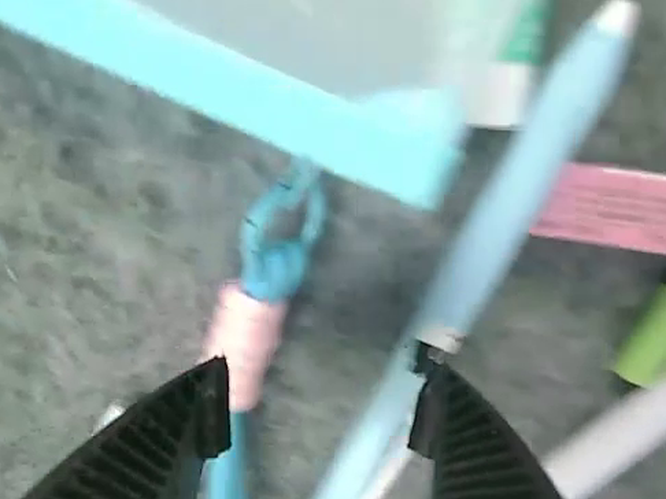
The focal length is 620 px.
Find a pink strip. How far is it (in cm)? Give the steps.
Position in the image: (625, 206)
Edge pixels: (617, 247), (629, 170)
Size in pixels = sqrt((629 - 617)^2 + (247 - 170)^2) = 78 px
True size ≈ 1.6 cm
Distance from the camera = focal length * true size / size in pixels = 620 * 1.6 / 78 = 12.7 cm
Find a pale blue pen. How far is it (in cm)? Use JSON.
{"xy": [515, 187], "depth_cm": 12.5}
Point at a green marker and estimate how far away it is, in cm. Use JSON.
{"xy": [659, 325], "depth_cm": 15.0}
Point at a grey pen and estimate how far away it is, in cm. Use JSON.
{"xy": [639, 421], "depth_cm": 15.3}
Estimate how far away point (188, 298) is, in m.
0.150
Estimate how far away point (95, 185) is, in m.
0.141
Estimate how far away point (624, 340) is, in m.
0.156
